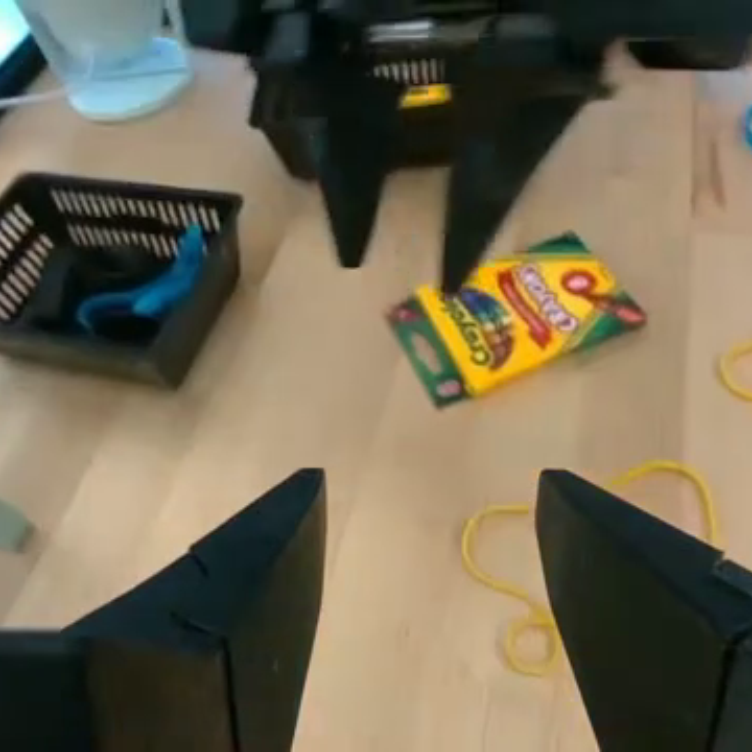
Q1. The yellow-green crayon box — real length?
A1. 4.6 inches

